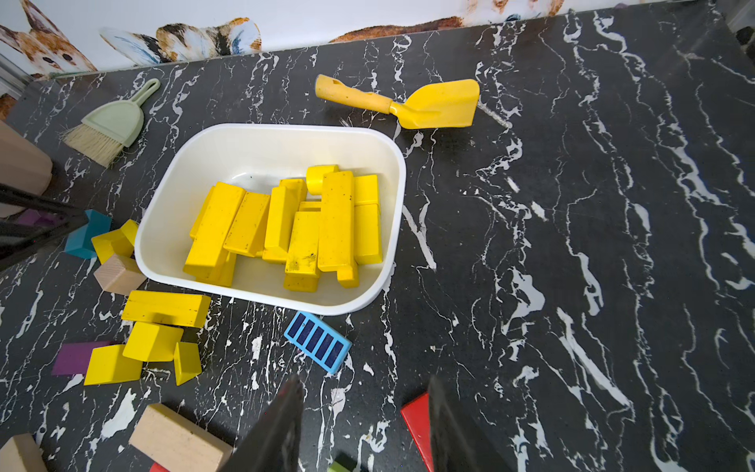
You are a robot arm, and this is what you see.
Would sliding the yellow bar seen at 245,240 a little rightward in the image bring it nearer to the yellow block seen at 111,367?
No

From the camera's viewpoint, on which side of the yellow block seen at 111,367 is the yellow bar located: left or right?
Right

